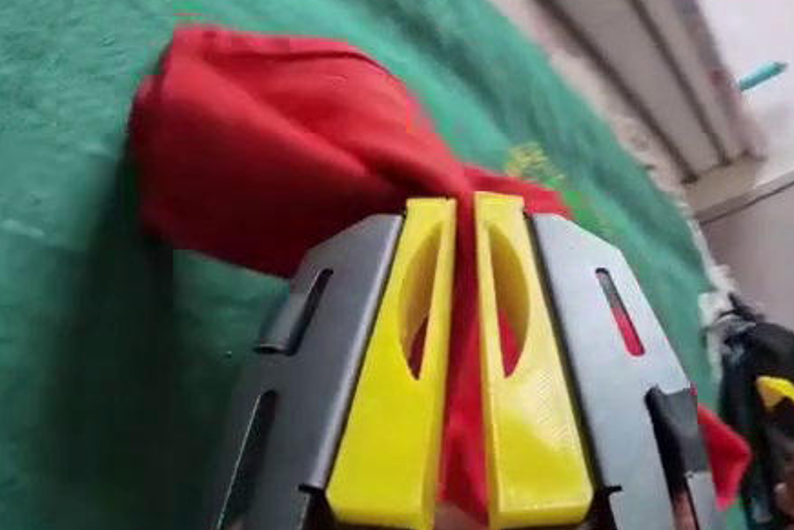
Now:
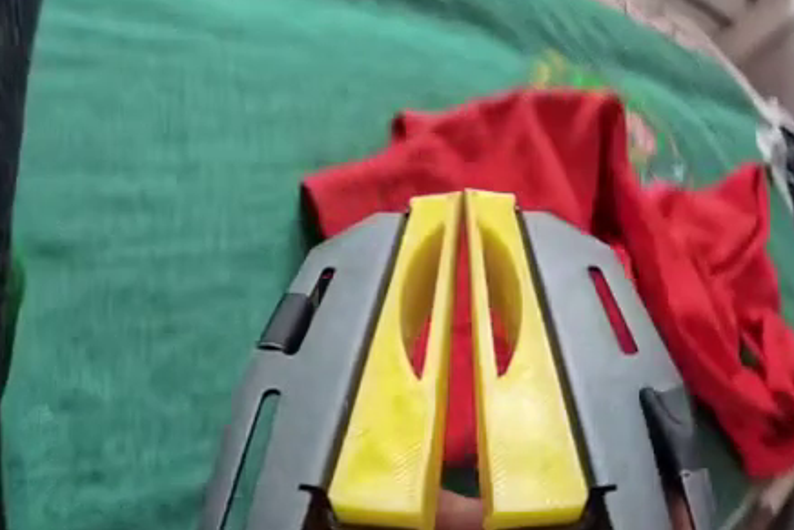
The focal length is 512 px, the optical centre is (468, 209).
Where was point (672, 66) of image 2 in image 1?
[642, 200]
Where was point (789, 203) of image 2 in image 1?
[717, 375]
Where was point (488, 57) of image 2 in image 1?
[469, 122]
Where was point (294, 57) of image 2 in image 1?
[239, 21]
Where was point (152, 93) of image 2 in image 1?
out of view
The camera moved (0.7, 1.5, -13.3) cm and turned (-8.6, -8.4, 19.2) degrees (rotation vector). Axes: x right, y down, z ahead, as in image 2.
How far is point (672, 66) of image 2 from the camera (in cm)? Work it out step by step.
In image 1: (642, 200)
Lens distortion: too large to triangulate
Depth ≈ 118.6 cm
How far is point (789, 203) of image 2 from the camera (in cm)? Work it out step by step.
In image 1: (717, 375)
Lens distortion: too large to triangulate
Depth ≈ 119.2 cm
